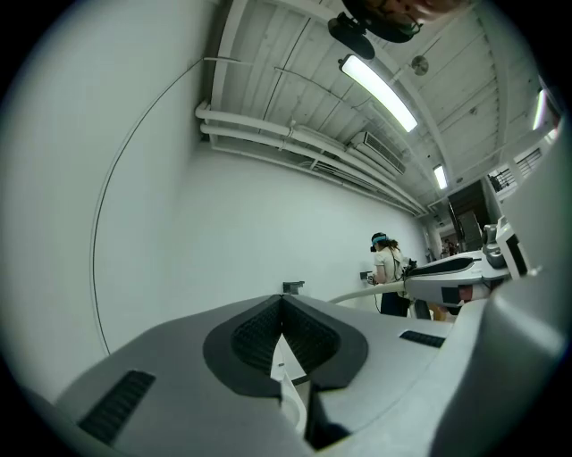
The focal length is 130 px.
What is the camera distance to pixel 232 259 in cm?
106.7

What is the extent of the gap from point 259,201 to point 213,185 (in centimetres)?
49.4

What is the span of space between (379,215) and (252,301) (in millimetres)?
2994

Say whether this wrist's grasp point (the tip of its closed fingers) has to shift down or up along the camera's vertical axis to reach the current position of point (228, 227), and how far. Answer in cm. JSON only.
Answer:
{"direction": "up", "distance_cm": 6.8}

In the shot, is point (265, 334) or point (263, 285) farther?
point (263, 285)

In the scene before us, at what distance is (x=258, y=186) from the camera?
142.2 cm

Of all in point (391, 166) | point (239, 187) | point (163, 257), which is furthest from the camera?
point (391, 166)

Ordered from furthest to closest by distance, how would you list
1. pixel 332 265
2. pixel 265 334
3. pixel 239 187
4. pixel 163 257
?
pixel 332 265 > pixel 239 187 > pixel 163 257 > pixel 265 334

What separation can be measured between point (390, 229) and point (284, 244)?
2.456 m

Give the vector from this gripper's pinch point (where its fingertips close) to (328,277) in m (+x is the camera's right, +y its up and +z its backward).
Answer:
(0.460, -0.478, -1.284)

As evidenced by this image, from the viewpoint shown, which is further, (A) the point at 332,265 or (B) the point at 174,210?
(A) the point at 332,265

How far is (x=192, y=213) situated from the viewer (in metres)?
1.037

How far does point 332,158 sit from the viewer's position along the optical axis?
1697 millimetres

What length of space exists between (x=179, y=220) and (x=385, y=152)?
2.713 meters

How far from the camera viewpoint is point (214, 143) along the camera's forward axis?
1260 millimetres

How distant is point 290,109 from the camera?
4.132 ft

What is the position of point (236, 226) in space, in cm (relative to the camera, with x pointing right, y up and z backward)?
(-44.3, 2.3, -117.3)

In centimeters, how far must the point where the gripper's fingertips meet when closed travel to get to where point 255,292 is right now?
108.8

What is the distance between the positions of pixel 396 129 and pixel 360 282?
206.7 cm

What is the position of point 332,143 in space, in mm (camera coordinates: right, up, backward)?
(646, 1175, -1613)

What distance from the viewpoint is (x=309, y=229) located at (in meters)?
1.508

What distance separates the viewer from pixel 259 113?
1.274m

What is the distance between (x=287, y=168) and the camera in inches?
67.51

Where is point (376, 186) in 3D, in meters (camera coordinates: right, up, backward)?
(1.685, 0.793, -2.166)

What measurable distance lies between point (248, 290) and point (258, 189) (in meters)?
1.004

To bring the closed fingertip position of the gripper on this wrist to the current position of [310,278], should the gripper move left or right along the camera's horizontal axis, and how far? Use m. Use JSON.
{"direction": "right", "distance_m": 0.243}
